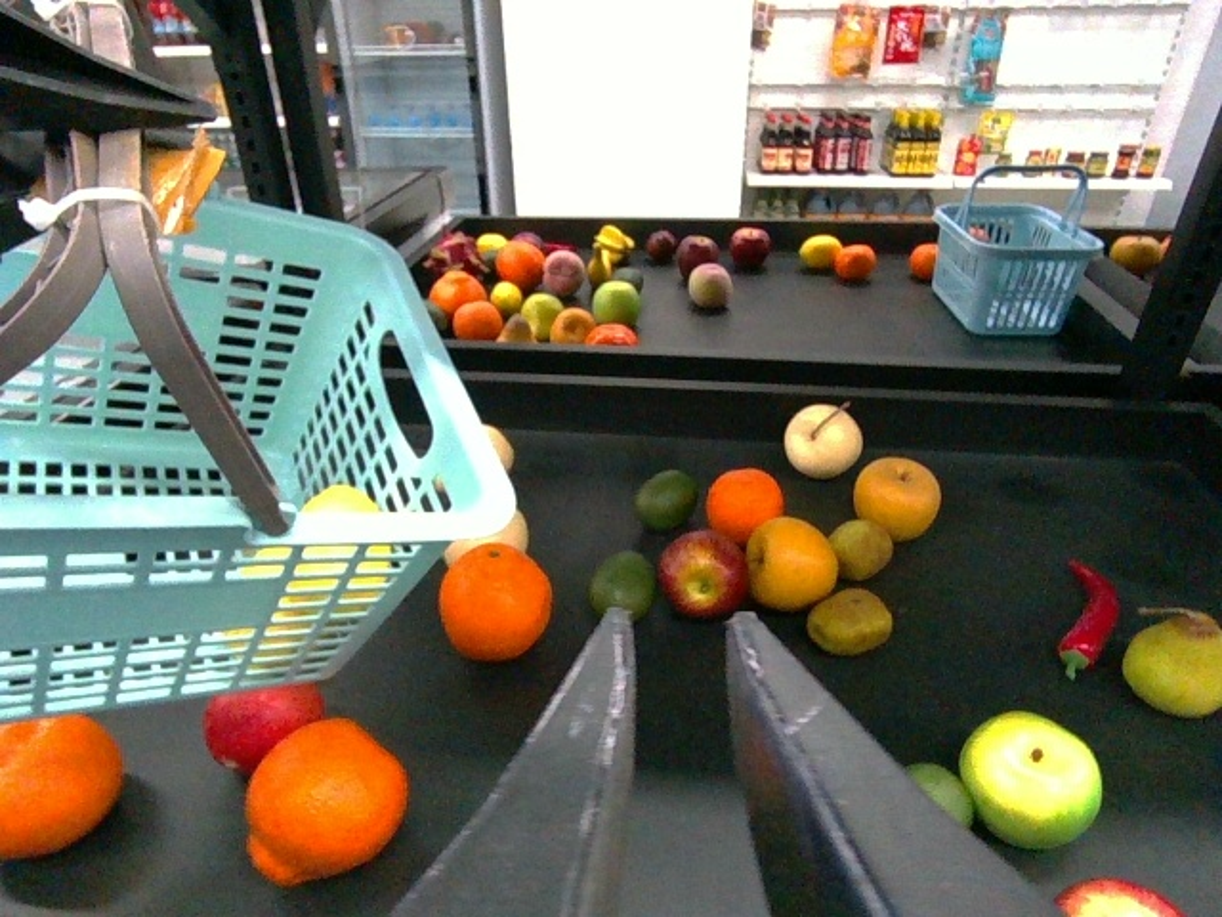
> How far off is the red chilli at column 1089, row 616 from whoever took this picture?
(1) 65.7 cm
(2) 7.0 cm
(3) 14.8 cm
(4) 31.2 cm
1
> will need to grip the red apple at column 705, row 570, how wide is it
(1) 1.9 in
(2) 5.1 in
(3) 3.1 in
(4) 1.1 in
3
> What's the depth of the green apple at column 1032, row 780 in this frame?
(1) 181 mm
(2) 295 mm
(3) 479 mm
3
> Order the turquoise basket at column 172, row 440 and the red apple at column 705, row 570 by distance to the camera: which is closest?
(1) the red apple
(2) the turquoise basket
2
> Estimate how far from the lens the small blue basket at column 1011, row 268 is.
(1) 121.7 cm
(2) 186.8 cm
1
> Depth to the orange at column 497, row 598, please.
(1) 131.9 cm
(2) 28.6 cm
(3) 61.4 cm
3
